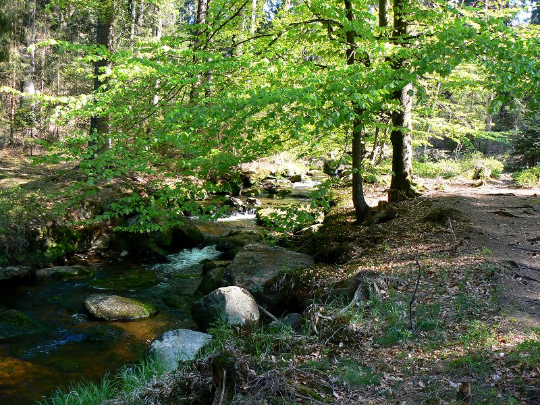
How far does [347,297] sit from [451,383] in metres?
2.15

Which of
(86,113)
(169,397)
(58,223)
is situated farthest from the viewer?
(58,223)

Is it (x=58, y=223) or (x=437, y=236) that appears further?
(x=58, y=223)

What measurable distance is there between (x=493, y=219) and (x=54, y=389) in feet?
28.9

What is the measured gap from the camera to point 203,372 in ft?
12.5

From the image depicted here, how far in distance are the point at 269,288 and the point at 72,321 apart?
12.7 ft

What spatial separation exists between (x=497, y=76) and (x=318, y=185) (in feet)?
12.3

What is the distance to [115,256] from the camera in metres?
11.4

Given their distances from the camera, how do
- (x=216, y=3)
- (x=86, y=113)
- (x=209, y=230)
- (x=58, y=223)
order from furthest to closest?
(x=209, y=230), (x=58, y=223), (x=216, y=3), (x=86, y=113)

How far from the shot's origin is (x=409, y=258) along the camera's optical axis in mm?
6812

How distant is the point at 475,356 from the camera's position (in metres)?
3.83

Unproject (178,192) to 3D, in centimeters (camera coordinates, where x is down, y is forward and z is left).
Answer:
(-17, 684, 159)

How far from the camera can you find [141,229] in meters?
7.26

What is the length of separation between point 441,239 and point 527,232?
73.2 inches

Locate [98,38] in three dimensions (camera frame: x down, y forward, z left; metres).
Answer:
(-6.17, 14.81, 6.48)

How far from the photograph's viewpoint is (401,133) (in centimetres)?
996

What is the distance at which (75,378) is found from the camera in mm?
5770

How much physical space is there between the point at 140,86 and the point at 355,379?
6.04 meters

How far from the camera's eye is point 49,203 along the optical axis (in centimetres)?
1120

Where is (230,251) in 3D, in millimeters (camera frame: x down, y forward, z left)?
(1357, 10891, 1095)

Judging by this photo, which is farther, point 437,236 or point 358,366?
point 437,236

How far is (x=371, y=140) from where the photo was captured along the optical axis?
450 inches

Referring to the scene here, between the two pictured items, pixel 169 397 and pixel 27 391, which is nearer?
pixel 169 397
